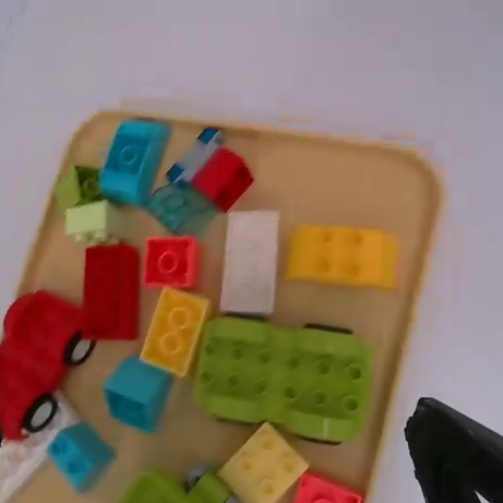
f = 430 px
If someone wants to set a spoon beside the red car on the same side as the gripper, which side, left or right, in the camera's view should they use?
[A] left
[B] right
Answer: [B] right
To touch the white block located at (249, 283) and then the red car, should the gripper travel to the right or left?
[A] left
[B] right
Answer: [A] left
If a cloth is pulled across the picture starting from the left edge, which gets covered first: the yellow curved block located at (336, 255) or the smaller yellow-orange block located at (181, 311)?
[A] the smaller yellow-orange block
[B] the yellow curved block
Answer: [A] the smaller yellow-orange block
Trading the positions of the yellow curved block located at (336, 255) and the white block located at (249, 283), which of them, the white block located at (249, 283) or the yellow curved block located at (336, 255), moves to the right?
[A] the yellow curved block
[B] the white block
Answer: [B] the white block
